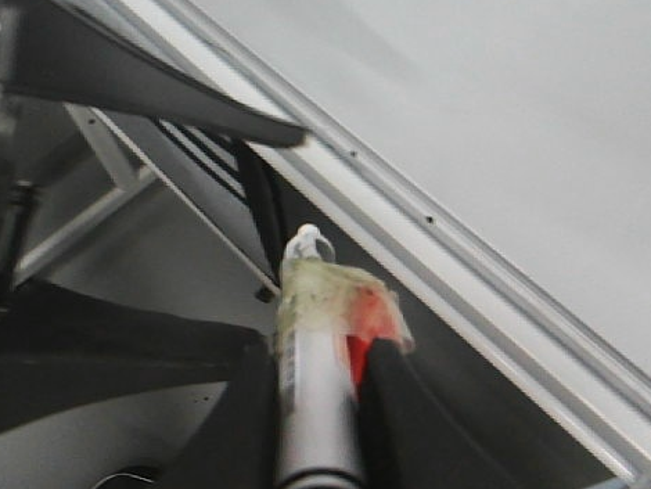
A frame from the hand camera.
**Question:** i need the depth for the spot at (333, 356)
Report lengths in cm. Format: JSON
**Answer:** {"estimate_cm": 11.0}

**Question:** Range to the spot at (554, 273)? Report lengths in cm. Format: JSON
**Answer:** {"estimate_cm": 25.2}

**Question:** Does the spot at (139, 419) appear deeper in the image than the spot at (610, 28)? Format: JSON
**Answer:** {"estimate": true}

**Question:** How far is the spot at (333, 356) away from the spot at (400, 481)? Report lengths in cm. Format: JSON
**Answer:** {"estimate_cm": 3.7}

